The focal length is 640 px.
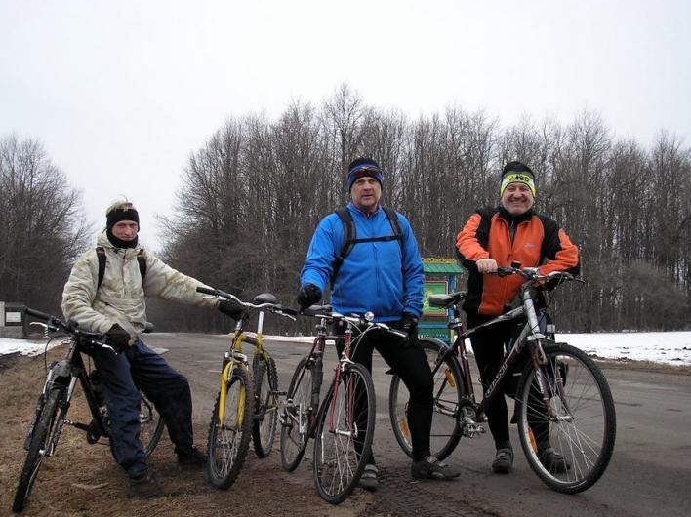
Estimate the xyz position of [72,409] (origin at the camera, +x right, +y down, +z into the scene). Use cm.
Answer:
(-251, 139, 588)

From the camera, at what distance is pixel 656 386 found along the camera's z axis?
10.00 metres

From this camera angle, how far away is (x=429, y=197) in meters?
45.8

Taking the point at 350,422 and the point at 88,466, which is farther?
the point at 88,466

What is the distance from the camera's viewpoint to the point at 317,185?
46.1 m

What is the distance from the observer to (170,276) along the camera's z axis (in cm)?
498

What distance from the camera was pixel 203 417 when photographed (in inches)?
282

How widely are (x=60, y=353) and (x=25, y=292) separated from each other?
4119cm

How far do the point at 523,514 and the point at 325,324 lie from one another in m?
1.72

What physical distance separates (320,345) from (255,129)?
158 feet

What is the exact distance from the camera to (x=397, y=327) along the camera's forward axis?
444 centimetres

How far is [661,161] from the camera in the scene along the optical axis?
172ft

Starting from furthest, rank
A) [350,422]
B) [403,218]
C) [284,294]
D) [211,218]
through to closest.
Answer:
[211,218]
[284,294]
[403,218]
[350,422]

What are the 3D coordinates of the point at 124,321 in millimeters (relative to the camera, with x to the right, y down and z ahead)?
(-1597, 454, 4625)

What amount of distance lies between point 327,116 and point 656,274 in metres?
25.5

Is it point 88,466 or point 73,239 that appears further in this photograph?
point 73,239

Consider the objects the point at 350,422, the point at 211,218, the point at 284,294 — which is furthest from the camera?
the point at 211,218

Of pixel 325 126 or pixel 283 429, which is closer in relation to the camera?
pixel 283 429

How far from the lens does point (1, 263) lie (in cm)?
5130

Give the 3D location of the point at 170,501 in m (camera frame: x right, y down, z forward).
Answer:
(-1.09, 1.52, 3.97)

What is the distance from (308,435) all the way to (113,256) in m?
1.92

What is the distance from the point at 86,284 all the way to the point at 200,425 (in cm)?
275

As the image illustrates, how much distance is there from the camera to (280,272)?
44.7 metres
